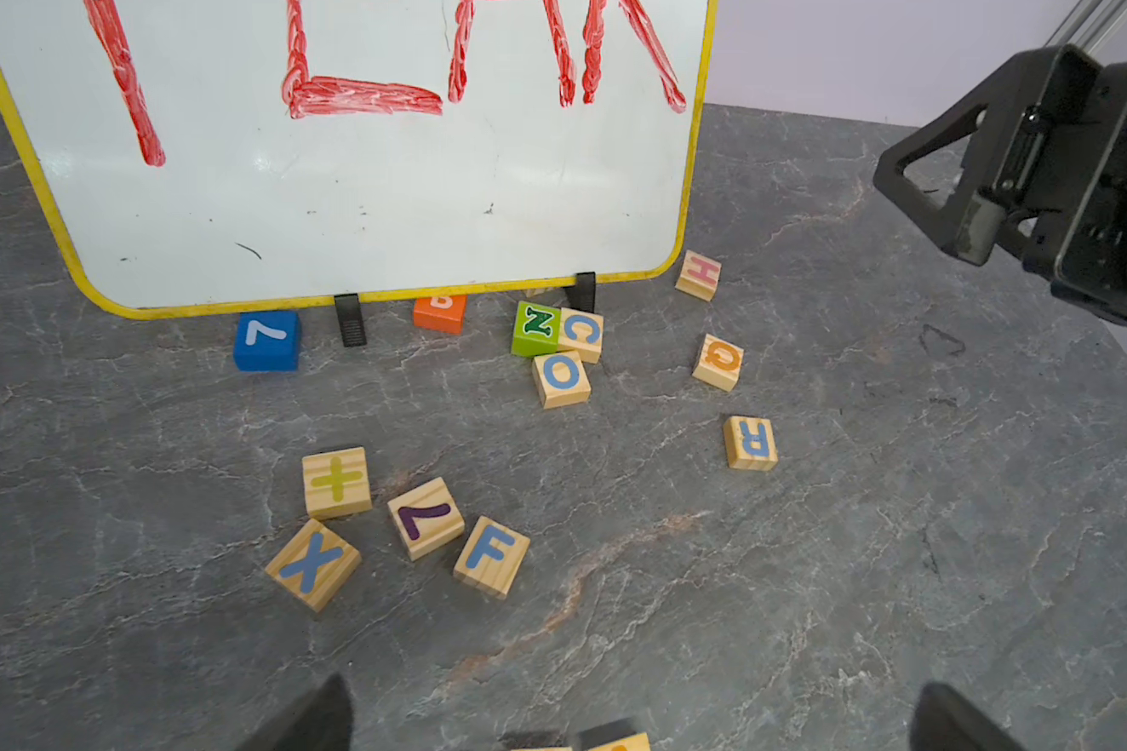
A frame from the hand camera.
**Question:** Would shifting the orange cube located at column 438, row 313 to the right, in the camera's view, reduce its clearance from the blue cube located at column 268, row 331?
**Answer:** no

**Question:** If some code reports x(the orange cube located at column 438, row 313) > x(the blue cube located at column 268, row 331) for this photo, which way across the image, right or left, does its x-axis run?
**Answer:** right

